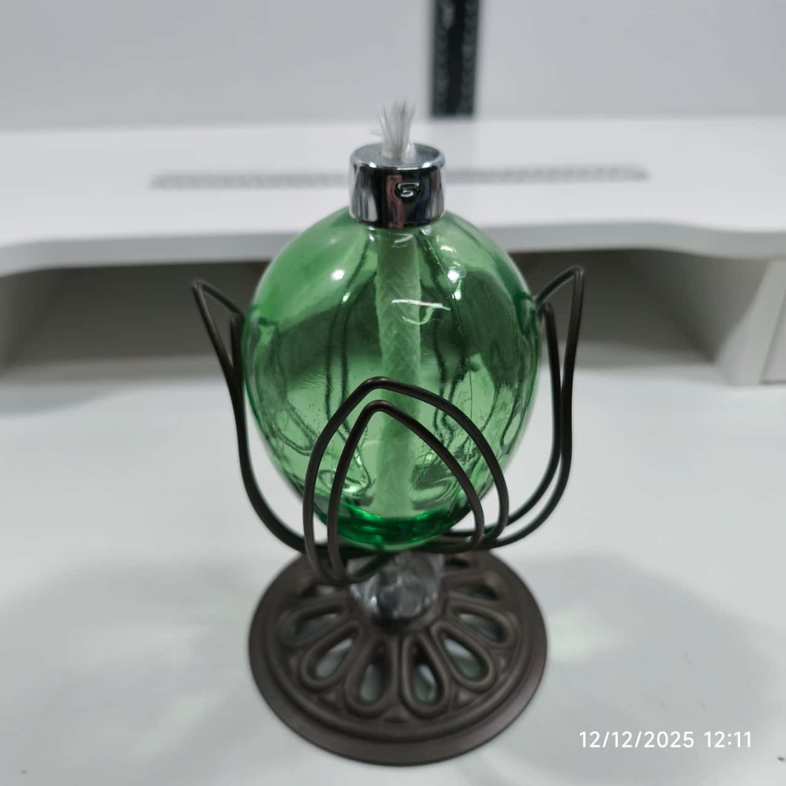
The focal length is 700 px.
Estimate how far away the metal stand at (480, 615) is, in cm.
22.6
